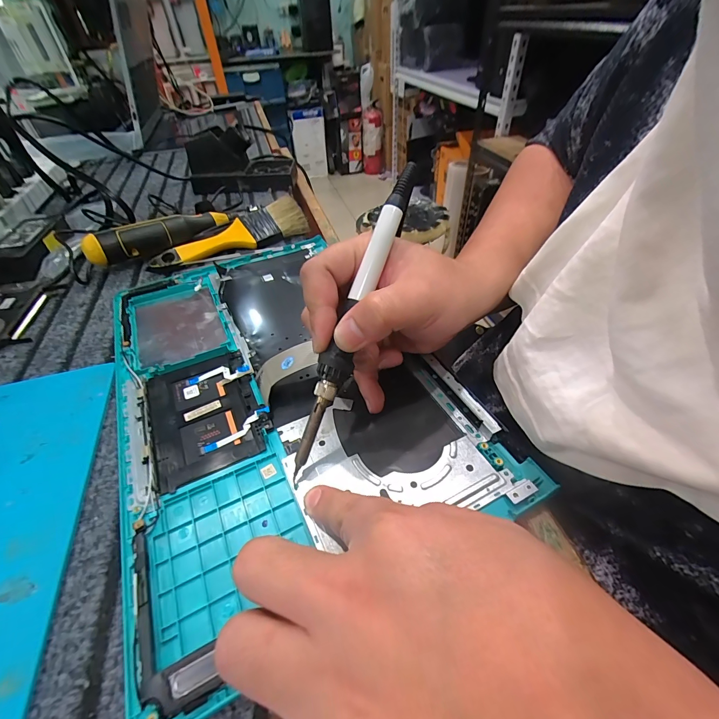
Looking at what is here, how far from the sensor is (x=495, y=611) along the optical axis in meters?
0.094

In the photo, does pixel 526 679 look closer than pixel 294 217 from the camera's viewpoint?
Yes

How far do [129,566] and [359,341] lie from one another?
0.557 ft

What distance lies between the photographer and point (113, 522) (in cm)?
20.5

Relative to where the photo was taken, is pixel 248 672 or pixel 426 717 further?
pixel 248 672

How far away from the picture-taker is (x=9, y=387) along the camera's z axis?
0.910ft

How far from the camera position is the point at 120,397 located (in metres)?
0.267

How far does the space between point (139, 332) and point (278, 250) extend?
0.180m

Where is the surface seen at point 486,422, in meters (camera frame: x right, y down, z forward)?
(0.085, 0.042, 0.236)

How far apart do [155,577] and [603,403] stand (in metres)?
0.248

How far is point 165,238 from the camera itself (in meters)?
0.416

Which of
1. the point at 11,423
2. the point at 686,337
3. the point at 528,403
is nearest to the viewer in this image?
the point at 686,337

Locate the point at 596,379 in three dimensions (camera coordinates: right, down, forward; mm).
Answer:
(131, 11, 194)

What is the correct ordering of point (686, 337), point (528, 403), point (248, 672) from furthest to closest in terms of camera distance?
point (528, 403), point (686, 337), point (248, 672)

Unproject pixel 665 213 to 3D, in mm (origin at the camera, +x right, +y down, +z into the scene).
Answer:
(135, -64, 155)

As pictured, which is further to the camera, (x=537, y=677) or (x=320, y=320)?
(x=320, y=320)

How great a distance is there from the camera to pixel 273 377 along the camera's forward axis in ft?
0.835

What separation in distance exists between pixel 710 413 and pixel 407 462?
0.144m

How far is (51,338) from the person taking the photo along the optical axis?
32.5cm

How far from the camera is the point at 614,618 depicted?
0.094 meters

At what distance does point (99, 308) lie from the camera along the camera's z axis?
1.165ft

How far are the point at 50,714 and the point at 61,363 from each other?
0.246 m

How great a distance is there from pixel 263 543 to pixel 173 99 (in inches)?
76.36
